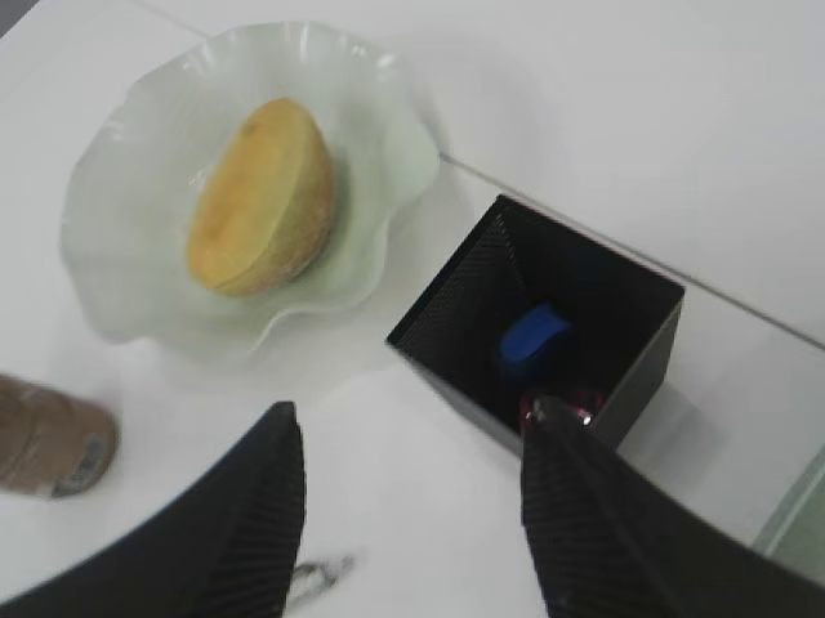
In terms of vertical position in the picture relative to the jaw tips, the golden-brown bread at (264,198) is further up.
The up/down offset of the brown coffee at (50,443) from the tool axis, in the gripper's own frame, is 5.0 inches down.
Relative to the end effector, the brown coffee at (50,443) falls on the left.
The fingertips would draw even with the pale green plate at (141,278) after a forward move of 9.5 inches.
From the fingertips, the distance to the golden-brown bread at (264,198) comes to 9.0 inches.
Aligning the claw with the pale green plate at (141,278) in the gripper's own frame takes 5.9 inches to the left and 3.0 inches down.
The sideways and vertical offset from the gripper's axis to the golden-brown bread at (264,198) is 2.8 inches to the left and 0.8 inches down.
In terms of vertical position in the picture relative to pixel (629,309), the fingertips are further down.
